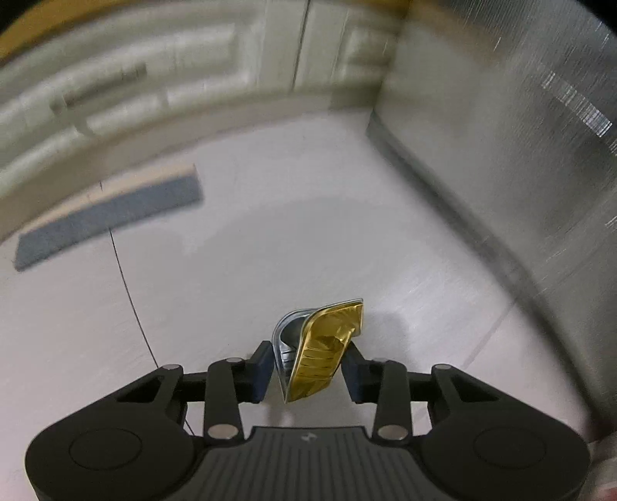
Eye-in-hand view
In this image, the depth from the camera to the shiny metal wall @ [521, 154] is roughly 0.203 meters.
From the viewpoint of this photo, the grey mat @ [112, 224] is 0.244 meters away.
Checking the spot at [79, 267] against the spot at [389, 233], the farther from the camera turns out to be the spot at [389, 233].
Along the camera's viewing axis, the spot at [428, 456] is 0.050 meters out.
